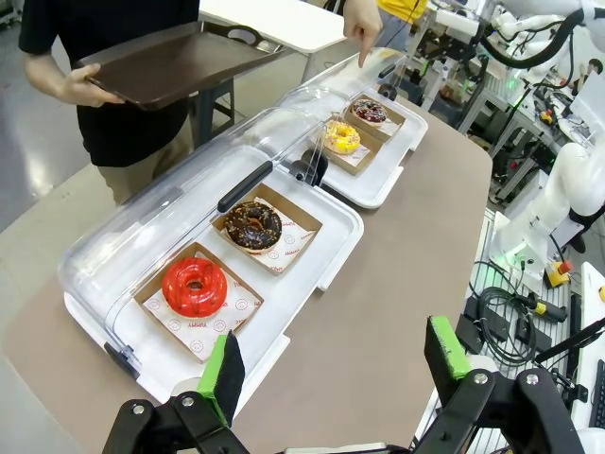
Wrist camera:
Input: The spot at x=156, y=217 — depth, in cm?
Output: I'd say 54.9cm.
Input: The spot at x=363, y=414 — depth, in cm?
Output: I'd say 48.5cm.
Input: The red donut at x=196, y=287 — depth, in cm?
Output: I'd say 49.4cm.
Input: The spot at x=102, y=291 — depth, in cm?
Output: I'd say 45.2cm.
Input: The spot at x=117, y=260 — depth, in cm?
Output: I'd say 48.6cm.
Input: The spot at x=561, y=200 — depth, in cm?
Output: I'd say 85.6cm.
